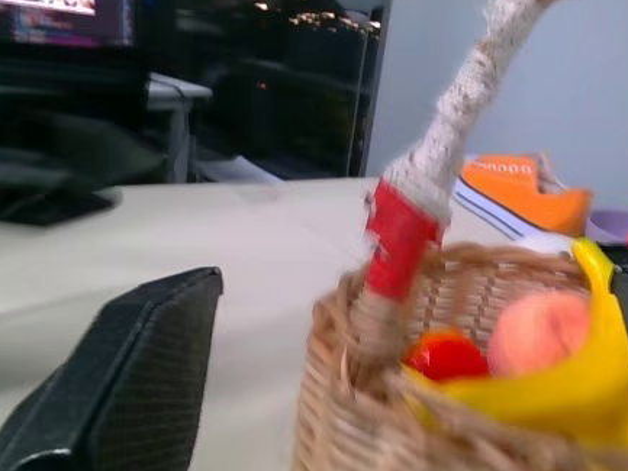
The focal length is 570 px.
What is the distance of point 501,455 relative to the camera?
0.140 m

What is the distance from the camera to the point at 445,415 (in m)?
0.151

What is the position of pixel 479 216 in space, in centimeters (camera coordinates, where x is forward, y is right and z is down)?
(69.1, 20.3, -2.3)

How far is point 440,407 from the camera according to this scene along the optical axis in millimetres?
153

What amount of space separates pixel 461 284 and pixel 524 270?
34mm

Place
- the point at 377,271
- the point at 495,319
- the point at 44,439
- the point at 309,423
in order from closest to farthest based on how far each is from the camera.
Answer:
the point at 44,439
the point at 377,271
the point at 309,423
the point at 495,319

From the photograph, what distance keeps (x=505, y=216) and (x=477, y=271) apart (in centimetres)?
38.2

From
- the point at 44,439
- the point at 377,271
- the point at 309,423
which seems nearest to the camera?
the point at 44,439

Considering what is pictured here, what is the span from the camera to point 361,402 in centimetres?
16.9

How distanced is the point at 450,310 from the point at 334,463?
126 millimetres

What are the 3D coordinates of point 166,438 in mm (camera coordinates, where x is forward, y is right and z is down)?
(74, -19, 26)

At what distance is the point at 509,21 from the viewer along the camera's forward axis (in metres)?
0.141

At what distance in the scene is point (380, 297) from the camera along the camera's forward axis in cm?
15.9

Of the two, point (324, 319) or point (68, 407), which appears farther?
point (324, 319)

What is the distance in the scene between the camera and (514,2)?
14.1 centimetres

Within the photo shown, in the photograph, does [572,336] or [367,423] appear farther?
[572,336]

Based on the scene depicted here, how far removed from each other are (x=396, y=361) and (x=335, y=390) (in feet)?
0.094

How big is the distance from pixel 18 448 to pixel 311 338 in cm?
16.0

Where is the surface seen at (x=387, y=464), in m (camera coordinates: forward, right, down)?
(0.162, 0.021, 0.066)

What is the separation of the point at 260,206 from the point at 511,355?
41.4cm

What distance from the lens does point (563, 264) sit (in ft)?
0.941

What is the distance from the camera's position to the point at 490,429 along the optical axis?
0.470 feet

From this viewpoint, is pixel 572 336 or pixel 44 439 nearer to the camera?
pixel 44 439
